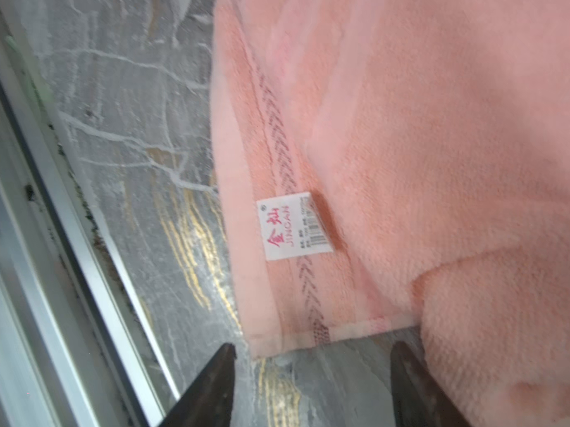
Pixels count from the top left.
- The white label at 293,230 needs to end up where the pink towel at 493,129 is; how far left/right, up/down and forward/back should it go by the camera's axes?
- right by 8.4 cm; up by 4.1 cm; back by 2.3 cm
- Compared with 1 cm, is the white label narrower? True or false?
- false
